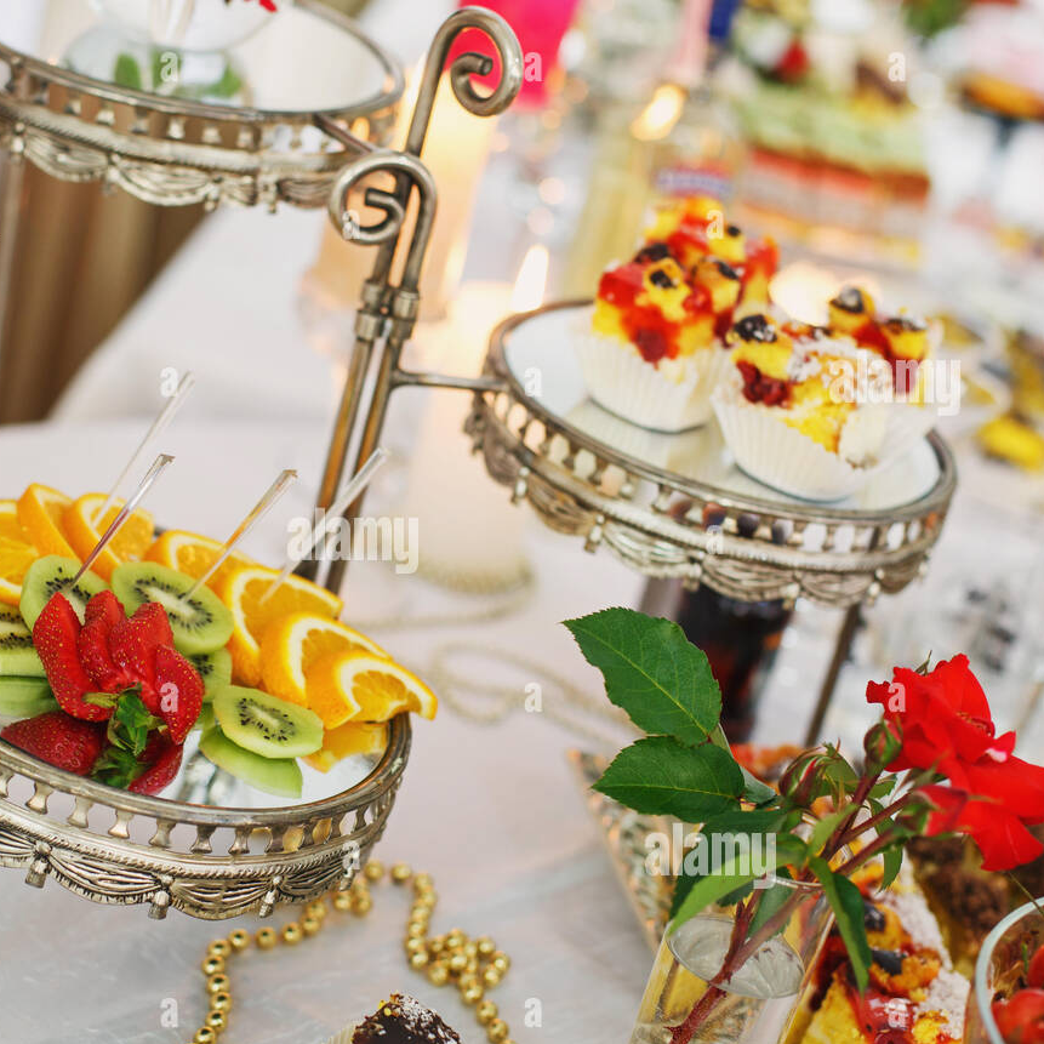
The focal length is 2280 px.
Question: Would you mind estimating how wide the cupcake at x=672, y=318 is?
A) 4.1 centimeters B) 7.6 centimeters
Answer: B

Question: What's the span of the cupcake at x=672, y=318 along its longest direction?
A) 16.3 centimeters B) 11.2 centimeters
Answer: B

Question: Which is closest to the camera between the fruit platter and the cupcake at x=672, y=318?
A) the cupcake B) the fruit platter
Answer: B

Question: Depth to the mirrored tray at x=67, y=809, please.
A) 144.7 centimeters B) 97.2 centimeters C) 215.2 centimeters
Answer: B

